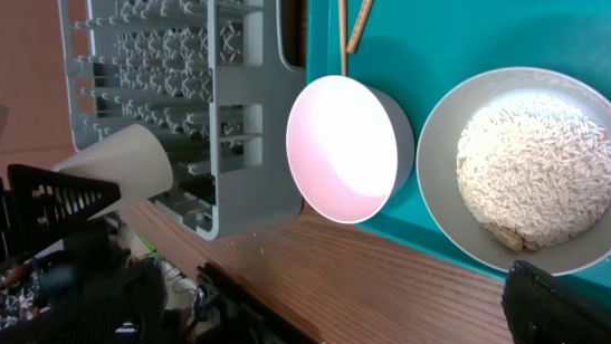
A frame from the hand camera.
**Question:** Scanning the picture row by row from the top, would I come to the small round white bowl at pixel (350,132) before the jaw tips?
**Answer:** yes

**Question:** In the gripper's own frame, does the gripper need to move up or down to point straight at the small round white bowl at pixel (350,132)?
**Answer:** down

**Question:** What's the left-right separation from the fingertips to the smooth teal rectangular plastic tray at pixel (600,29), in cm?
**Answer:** right: 15.4

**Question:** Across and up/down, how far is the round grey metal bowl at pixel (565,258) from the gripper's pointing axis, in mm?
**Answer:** right: 130, down: 70

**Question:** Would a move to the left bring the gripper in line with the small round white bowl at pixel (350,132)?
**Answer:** no

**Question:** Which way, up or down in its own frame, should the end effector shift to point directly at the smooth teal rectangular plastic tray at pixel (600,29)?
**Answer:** up

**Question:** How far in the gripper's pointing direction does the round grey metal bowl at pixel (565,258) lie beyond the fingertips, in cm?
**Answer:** 8.7

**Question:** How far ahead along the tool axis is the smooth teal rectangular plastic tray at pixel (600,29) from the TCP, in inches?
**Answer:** 5.8

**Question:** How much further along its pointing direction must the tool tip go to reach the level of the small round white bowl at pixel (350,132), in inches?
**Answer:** 9.0

